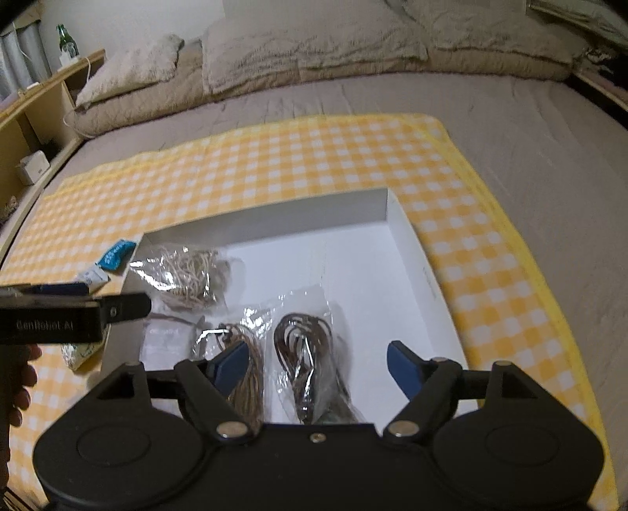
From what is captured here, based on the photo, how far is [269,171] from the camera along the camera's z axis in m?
0.449

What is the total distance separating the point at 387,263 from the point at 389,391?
141 millimetres

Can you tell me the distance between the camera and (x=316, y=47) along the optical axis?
679 millimetres

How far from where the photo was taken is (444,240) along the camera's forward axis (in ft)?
1.087

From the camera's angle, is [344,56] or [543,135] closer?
[543,135]

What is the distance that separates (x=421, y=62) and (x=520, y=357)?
890 mm

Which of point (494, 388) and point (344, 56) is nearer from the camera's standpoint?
point (494, 388)

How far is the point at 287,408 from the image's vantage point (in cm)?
23.3

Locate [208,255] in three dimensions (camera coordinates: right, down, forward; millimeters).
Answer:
(-126, -20, 310)

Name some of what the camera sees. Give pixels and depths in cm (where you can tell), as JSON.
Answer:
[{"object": "wooden shelf", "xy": [35, 118]}, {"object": "yellow checked cloth", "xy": [314, 153], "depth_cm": 46.7}, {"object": "blue packet", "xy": [116, 252], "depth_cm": 36.4}, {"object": "white shallow box", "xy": [408, 228], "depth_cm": 28.2}, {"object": "green bottle", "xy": [67, 39]}]

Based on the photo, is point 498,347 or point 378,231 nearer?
point 498,347

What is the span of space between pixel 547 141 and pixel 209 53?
98.2 centimetres

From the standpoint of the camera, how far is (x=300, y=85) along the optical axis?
709mm

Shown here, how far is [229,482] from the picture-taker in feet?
0.131

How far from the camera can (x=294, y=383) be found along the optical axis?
0.227 m

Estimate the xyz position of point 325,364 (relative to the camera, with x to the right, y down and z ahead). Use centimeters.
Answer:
(0.3, 7.4, 23.0)

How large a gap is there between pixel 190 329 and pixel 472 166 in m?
0.476

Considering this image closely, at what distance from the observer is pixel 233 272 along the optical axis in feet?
1.077
